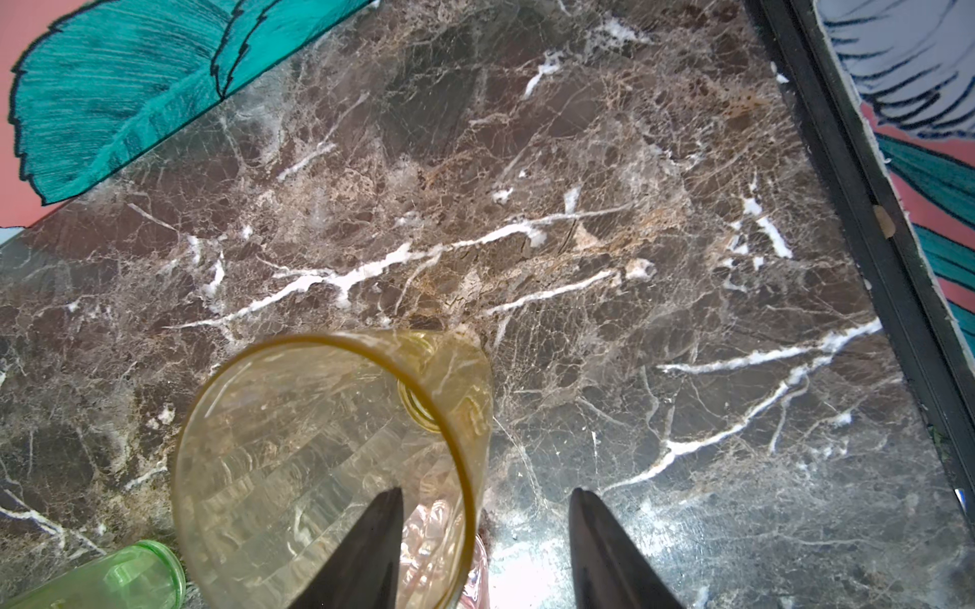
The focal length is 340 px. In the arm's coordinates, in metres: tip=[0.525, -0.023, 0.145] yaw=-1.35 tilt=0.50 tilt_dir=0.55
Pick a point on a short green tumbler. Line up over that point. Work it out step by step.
Short green tumbler: pixel (137, 578)
Where the gripper would land: (513, 400)
Gap right in the picture ~ -0.260 m
Gap up in the picture ~ -0.119 m
Picture right, in the arm's axes = (cos(yaw), sin(yaw)) = (cos(-1.35), sin(-1.35)) = (0.219, -0.976)
Picture up, in the arm's axes = (-sin(yaw), cos(yaw)) = (0.976, 0.219)
Move = gap right * picture right + gap up * picture up = -0.260 * (0.219, -0.976) + (-0.119) * (0.976, 0.219) = (-0.173, 0.228) m
Goal = tip + move = (0.525, -0.023) + (-0.173, 0.228) = (0.352, 0.205) m
Distance to move = sqrt((-0.173)**2 + 0.228**2) = 0.286 m
Lined up already (within 0.02 m)? 0.286 >= 0.02, so no
